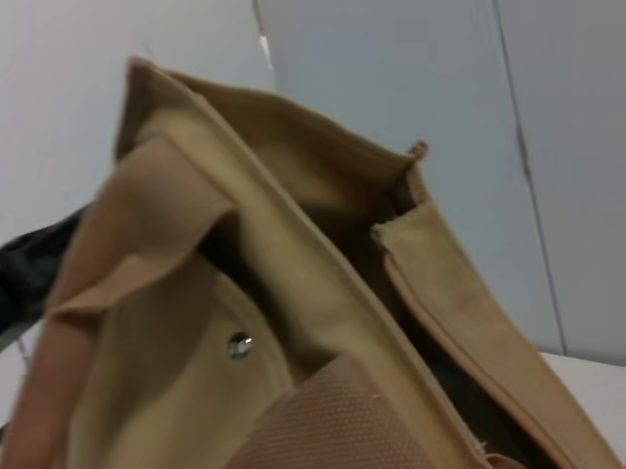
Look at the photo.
Seen from the camera, which is farther off, point (x=278, y=76) or point (x=595, y=308)? point (x=278, y=76)
does the camera sit more than 400 mm from point (x=3, y=131) yes
Can you tell me whether point (x=570, y=260) or point (x=265, y=33) is closer to the camera? point (x=570, y=260)
How much distance separates the camera from point (x=17, y=222), in millimetres? A rough figure will do. about 673 mm
